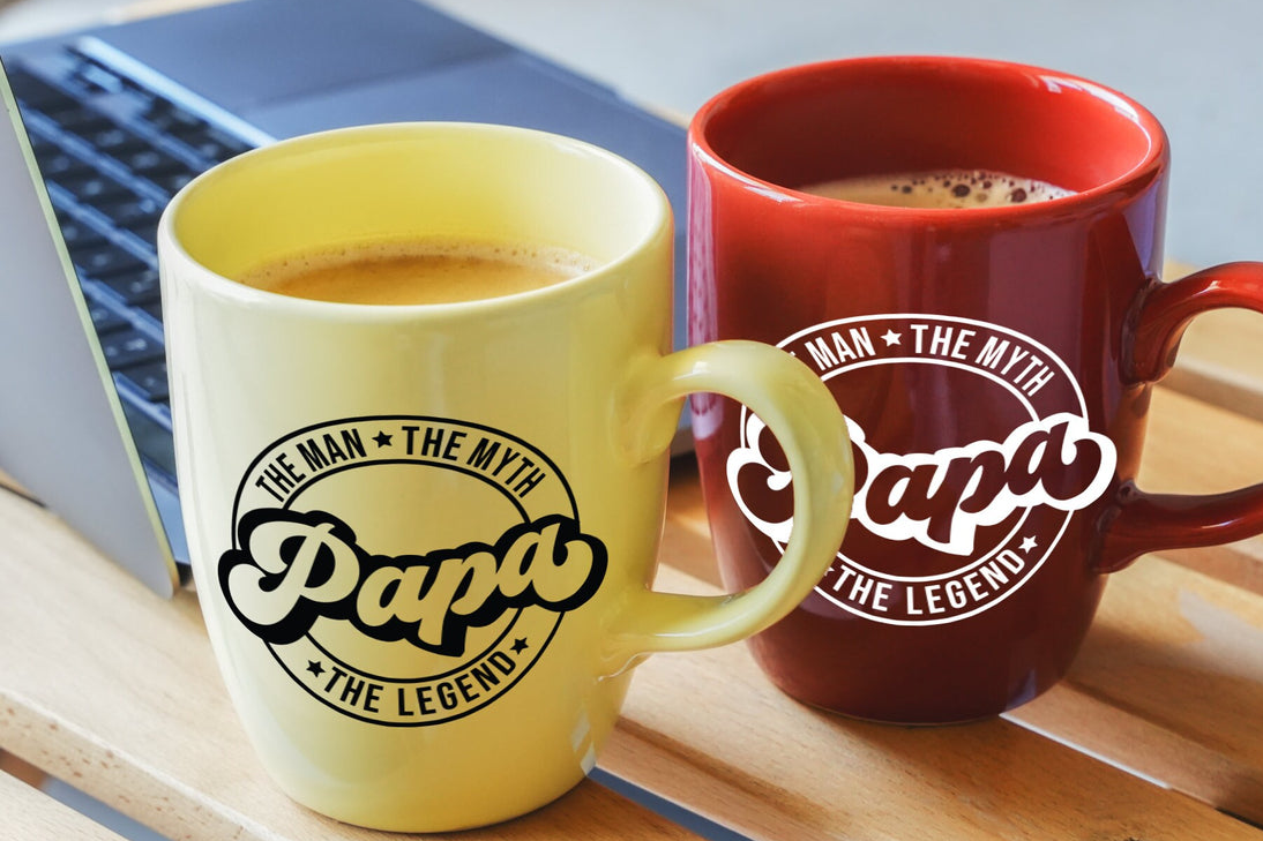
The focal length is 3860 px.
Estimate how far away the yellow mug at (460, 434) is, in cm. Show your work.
Endpoints: (460, 122), (460, 829)
Real size ≈ 12.2 cm
Size in the image = 829 − 122 = 707 px
Distance from the camera = focal length × real size ÷ size in the image = 3860 × 12.2 ÷ 707 = 66.6 cm
